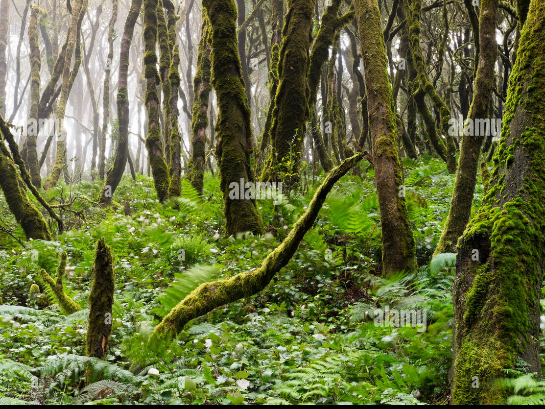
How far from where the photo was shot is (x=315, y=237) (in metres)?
5.27

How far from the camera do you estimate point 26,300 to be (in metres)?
5.19

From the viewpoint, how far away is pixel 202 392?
8.07ft

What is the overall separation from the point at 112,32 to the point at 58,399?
647 inches

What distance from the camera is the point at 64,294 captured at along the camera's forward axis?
3.90 metres

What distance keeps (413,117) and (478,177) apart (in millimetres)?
3305

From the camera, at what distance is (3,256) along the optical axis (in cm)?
622

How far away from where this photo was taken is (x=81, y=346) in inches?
133

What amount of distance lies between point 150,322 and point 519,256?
2808mm

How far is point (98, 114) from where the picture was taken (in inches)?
902

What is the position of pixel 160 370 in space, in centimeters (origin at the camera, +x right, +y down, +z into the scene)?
(-78, 116, 286)

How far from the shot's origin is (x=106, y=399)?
2.18m

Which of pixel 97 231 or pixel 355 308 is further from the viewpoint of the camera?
pixel 97 231

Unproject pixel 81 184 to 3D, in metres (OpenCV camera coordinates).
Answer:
(-6.95, -0.71, 14.85)

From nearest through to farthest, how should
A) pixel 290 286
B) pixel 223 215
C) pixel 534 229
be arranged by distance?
1. pixel 534 229
2. pixel 290 286
3. pixel 223 215

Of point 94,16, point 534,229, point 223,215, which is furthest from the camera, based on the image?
point 94,16

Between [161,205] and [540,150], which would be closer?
[540,150]

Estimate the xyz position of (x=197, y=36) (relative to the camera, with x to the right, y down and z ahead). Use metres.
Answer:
(-5.61, -12.47, 31.16)

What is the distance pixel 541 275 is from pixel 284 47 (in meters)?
5.65

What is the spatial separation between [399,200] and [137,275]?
3336 millimetres

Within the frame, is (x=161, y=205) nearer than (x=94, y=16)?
Yes

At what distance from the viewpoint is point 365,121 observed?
965 cm

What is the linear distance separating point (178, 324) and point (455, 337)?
2.00m
